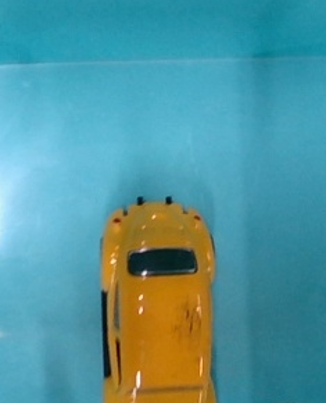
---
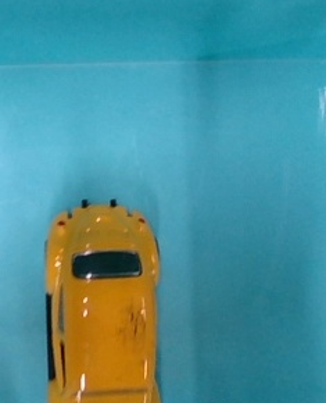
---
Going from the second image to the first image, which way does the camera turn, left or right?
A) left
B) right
A)
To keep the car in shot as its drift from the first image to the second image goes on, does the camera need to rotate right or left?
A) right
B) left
B)
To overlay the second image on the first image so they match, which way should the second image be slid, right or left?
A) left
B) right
B)
